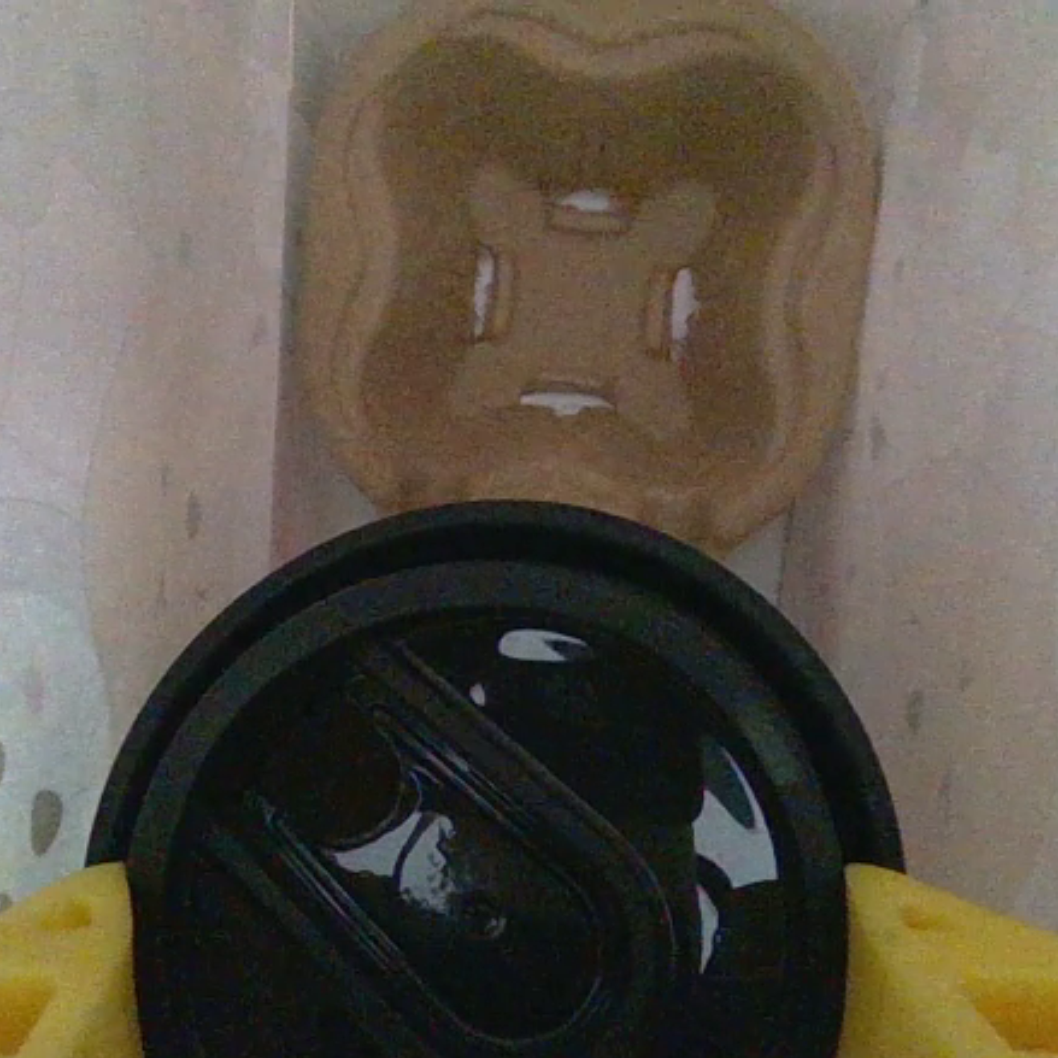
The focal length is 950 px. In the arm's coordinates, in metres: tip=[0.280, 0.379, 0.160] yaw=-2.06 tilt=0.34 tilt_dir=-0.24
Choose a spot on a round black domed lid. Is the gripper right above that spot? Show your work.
Round black domed lid: at (485, 820)
Where the gripper would land: (507, 924)
Offset right in the image ≈ -0.002 m
Offset up in the image ≈ 0.012 m
Image right, in the arm's axes = (cos(yaw), sin(yaw)) = (cos(-2.06), sin(-2.06)) = (-0.470, -0.883)
Image up, in the arm's axes = (-sin(yaw), cos(yaw)) = (0.883, -0.470)
Move = offset right × image right + offset up × image up = -0.002 × (-0.470, -0.883) + 0.012 × (0.883, -0.470) = (0.012, -0.004) m
New position = tip + move = (0.280, 0.379) + (0.012, -0.004) = (0.292, 0.375) m
Distance to move = √(0.012² + (-0.004)²) = 0.013 m
Lined up (within 0.02 m)? 0.013 < 0.02, so yes
